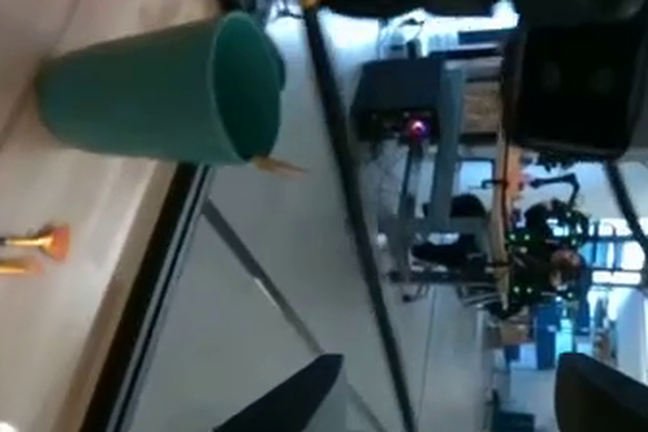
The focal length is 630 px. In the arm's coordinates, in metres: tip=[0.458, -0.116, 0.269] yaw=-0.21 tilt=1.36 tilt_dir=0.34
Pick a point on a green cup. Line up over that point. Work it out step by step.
Green cup: at (166, 93)
Where the gripper would land: left of the image
Offset right in the image: about 0.159 m
Offset up in the image: about 0.153 m
Image right, in the arm's axes = (cos(yaw), sin(yaw)) = (cos(-0.21), sin(-0.21)) = (0.978, -0.208)
Image up, in the arm's axes = (-sin(yaw), cos(yaw)) = (0.208, 0.978)
Move = offset right * image right + offset up * image up = 0.159 * (0.978, -0.208) + 0.153 * (0.208, 0.978) = (0.187, 0.117) m
Goal = tip + move = (0.458, -0.116) + (0.187, 0.117) = (0.645, 0.001) m
Length of the move = sqrt(0.187^2 + 0.117^2) = 0.221 m
Already lined up (within 0.02 m)? 0.221 >= 0.02, so no
